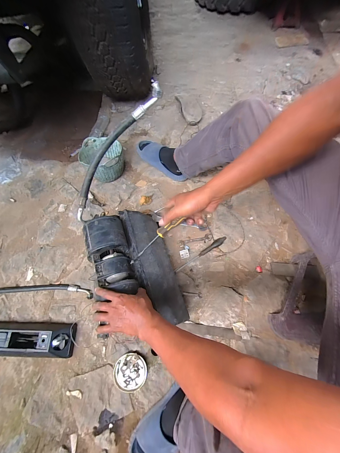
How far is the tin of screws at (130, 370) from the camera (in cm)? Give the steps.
Opposite edges: (130, 352), (130, 393)
Real size parallel to the image plane ~ 13.4 cm
Apparent size = 393 - 352 = 41 px
Focal length ~ 190 px
Depth = focal length * real size / apparent size = 190 * 13.4 / 41 = 62.1 cm
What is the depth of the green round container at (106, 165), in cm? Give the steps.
Opposite edges: (78, 160), (124, 160)
Real size parallel to the image plane ~ 21.8 cm
Apparent size = 124 - 78 = 46 px
Depth = focal length * real size / apparent size = 190 * 21.8 / 46 = 90.0 cm
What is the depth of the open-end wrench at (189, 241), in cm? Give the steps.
Opposite edges: (179, 244), (212, 236)
Real size parallel to the image plane ~ 14.5 cm
Apparent size = sqrt((212 - 179)**2 + (244 - 236)**2) = 34 px
Depth = focal length * real size / apparent size = 190 * 14.5 / 34 = 81.0 cm
